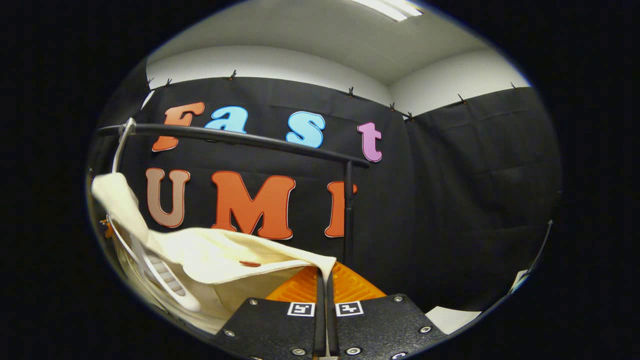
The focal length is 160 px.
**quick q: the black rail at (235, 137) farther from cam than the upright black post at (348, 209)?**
No

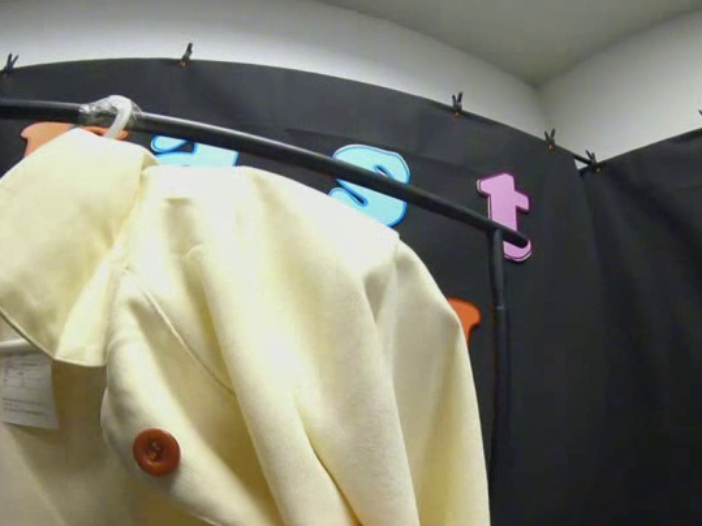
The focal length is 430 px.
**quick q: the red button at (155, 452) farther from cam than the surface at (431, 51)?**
No

